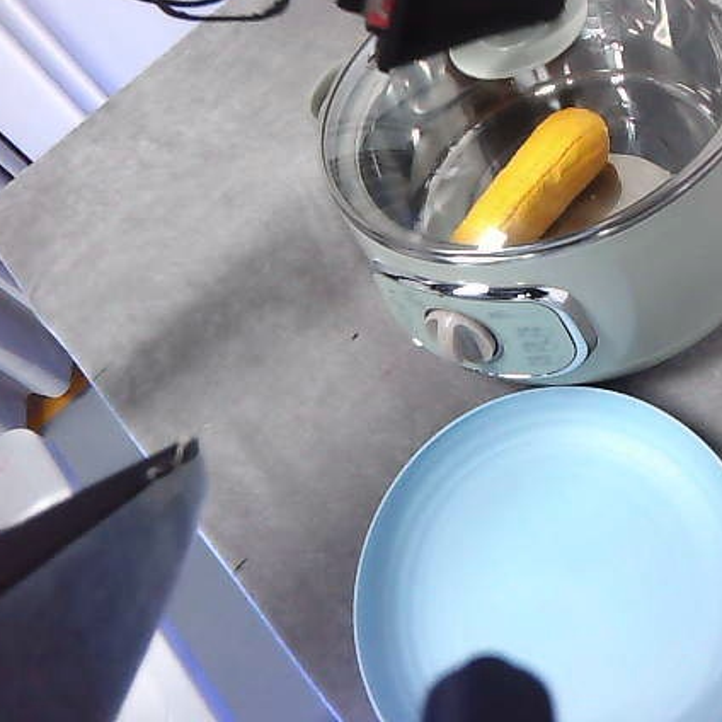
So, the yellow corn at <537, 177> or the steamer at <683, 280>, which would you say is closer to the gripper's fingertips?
The steamer.
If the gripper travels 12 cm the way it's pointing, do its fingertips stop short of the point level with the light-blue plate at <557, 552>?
Yes.
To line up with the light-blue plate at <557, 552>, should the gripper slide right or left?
Right.
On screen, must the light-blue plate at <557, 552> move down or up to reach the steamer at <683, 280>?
Up.
